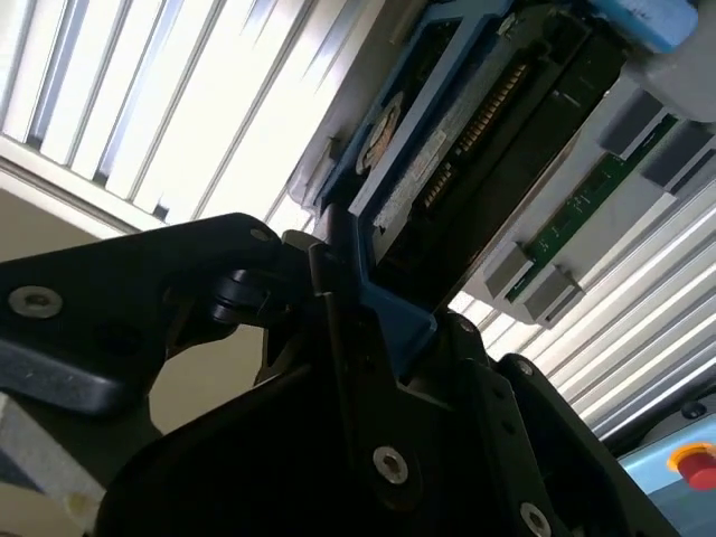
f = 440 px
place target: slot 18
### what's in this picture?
A black gripper reaching toward a blue frame that holds a dark part with a row of metallic contacts, over a ribbed metal surface.

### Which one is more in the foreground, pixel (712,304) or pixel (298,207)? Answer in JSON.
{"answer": "pixel (298,207)"}

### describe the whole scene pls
A black gripper with visible screws fills the lower part of the view, with its jaws at a blue frame holding a dark component. Next to it, a green circuit board sits in a light grey holder on a ribbed metal surface. A red button with a yellow-orange ring is at the lower right edge.

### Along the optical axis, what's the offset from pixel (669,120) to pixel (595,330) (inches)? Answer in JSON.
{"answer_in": 4.3}

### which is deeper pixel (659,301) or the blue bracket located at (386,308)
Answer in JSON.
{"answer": "pixel (659,301)"}

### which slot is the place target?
slot 18

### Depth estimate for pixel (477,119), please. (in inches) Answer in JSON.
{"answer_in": 4.5}

